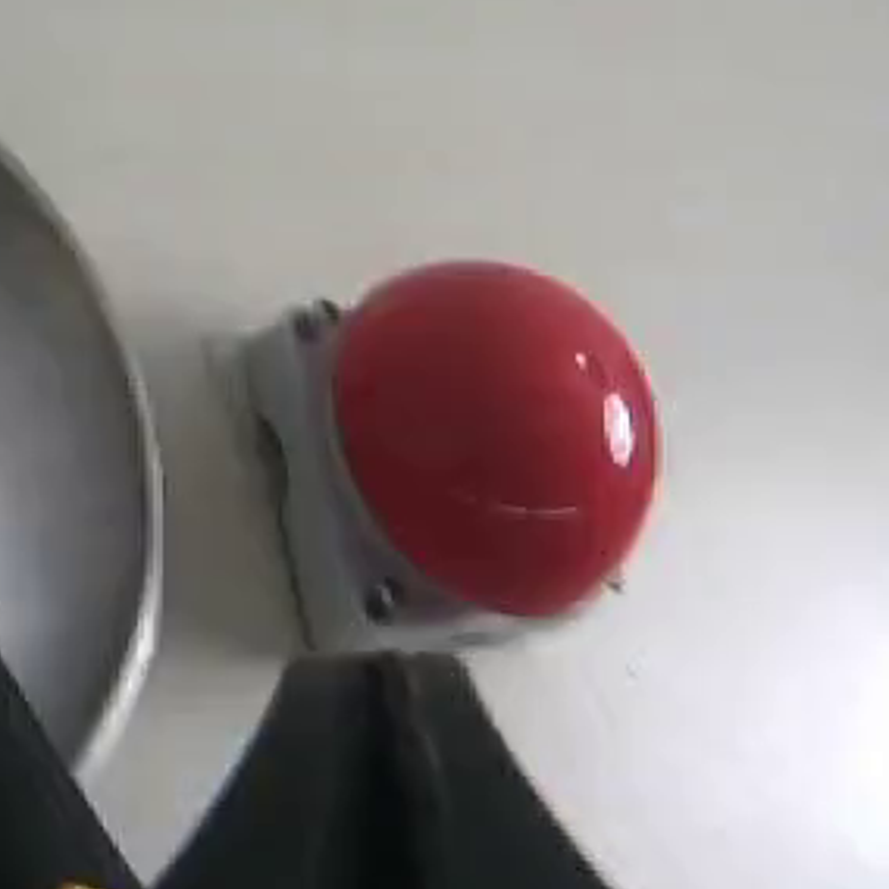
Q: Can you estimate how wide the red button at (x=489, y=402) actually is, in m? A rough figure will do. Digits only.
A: 0.08
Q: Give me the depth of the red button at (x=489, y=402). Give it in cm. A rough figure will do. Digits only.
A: 35
